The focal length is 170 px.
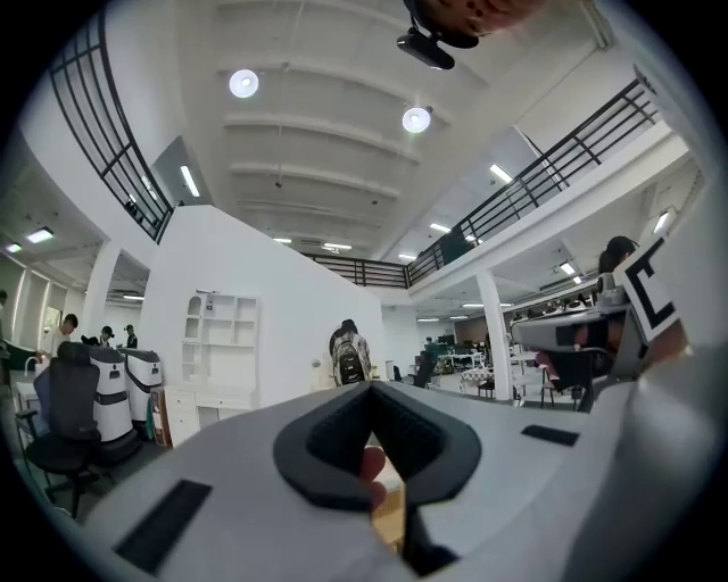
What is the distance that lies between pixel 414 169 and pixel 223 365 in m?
6.367

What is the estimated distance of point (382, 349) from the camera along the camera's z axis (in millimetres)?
2629

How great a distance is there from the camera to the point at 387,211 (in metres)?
6.070

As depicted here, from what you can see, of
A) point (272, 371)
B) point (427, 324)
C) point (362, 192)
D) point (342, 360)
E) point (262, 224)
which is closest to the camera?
point (342, 360)

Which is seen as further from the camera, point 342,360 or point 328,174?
point 328,174

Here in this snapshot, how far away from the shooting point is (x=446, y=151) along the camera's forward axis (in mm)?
3350

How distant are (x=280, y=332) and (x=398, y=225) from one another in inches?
196.28

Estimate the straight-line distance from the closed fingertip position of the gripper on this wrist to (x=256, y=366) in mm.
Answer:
2358

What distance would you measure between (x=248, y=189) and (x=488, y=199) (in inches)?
262.77

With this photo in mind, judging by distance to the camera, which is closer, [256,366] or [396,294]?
[256,366]

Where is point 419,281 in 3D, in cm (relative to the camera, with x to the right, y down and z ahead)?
(151.1, -29.4, 474.0)

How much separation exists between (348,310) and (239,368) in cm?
172.3

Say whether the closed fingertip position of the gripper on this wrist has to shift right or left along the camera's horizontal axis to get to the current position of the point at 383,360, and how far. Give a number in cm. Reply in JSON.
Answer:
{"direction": "right", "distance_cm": 27.4}

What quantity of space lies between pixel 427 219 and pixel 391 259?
288.2 centimetres

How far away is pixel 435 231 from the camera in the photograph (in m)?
6.403

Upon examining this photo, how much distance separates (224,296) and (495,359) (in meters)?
4.247

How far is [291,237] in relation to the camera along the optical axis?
274.78 inches

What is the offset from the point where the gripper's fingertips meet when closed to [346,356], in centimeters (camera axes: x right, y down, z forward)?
(-21.0, 61.7, 159.3)

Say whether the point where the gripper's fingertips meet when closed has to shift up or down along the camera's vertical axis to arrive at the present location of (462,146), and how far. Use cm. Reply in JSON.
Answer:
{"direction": "up", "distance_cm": 342.3}

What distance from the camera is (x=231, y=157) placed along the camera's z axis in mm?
3376

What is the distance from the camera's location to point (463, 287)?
3818mm

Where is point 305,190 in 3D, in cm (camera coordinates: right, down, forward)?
(-194.9, -327.5, 489.7)

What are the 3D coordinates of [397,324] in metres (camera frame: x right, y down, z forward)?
(1.108, 1.155, 5.889)

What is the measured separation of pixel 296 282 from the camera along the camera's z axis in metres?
2.452

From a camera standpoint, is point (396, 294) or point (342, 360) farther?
point (396, 294)

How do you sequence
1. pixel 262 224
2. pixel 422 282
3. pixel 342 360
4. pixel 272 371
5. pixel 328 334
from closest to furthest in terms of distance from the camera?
pixel 342 360
pixel 272 371
pixel 328 334
pixel 422 282
pixel 262 224

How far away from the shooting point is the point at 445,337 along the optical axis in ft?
24.410
